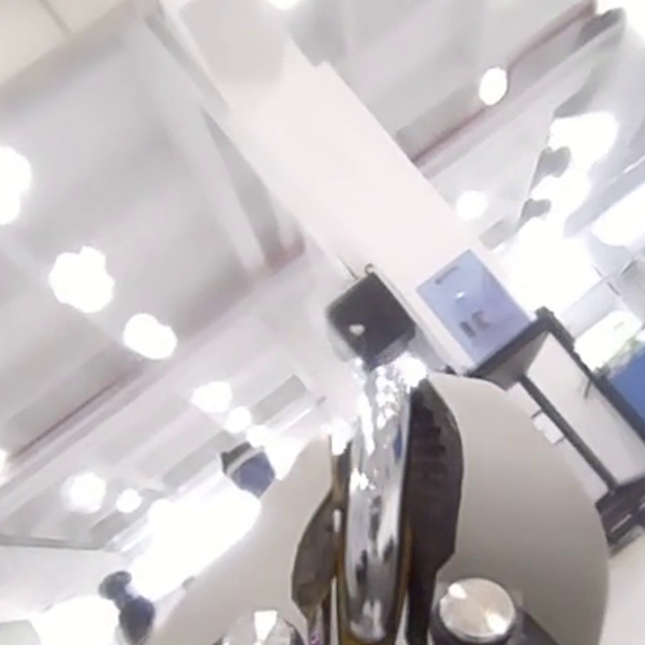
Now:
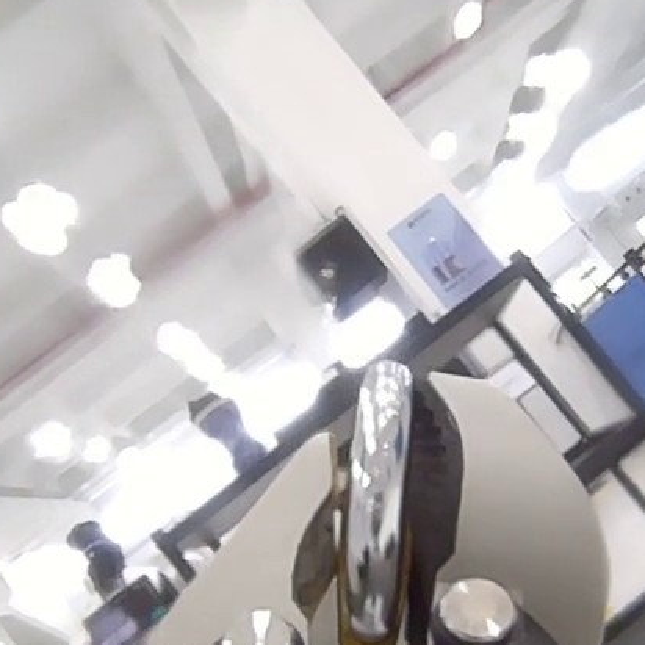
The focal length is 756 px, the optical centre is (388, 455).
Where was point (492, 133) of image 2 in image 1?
[519, 193]
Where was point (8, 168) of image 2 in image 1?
[52, 230]
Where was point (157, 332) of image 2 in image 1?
[191, 387]
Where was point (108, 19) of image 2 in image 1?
[150, 90]
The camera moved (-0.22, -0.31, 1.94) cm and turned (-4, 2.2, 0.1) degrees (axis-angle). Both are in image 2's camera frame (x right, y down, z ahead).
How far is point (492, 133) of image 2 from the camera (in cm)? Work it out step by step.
In image 1: (519, 193)
Lens distortion: small
Corrected for the turn = (519, 193) rotated by (4, -2.2, -0.1) degrees = (492, 134)
Parallax in y = 134 - 133 = 1 px, too small to triangulate
Depth by eye ≈ 556.7 cm
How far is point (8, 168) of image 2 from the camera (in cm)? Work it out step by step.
In image 1: (52, 230)
Lens distortion: small
Corrected for the turn = (52, 230) rotated by (4, -2.2, -0.1) degrees = (8, 167)
Parallax in y = 167 - 168 = -1 px, too small to triangulate
Depth by eye ≈ 368.2 cm
